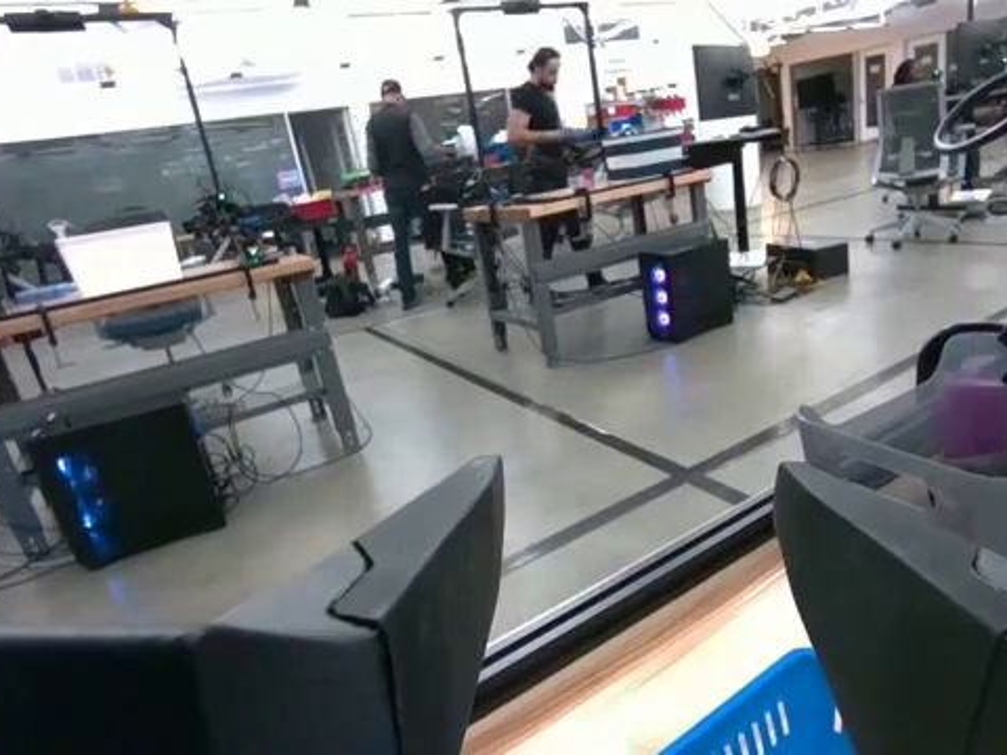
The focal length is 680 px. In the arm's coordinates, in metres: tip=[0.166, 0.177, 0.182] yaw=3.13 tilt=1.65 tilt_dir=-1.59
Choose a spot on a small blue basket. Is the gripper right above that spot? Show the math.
Small blue basket: at (777, 720)
Where the gripper would land: below the picture
Error right in the picture ≈ 0.043 m
Error up in the picture ≈ 0.101 m
Picture right, in the arm's axes = (cos(yaw), sin(yaw)) = (cos(3.13), sin(3.13)) = (-1.000, 0.012)
Picture up, in the arm's axes = (-sin(yaw), cos(yaw)) = (-0.012, -1.000)
Move = error right · picture right + error up · picture up = 0.043 · (-1.000, 0.012) + 0.101 · (-0.012, -1.000) = (-0.044, -0.100) m
Target = tip + move = (0.166, 0.177) + (-0.044, -0.100) = (0.122, 0.077) m
Length of the move = √((-0.044)² + (-0.100)²) = 0.109 m
Lined up (within 0.02 m)? 0.109 ≥ 0.02, so no
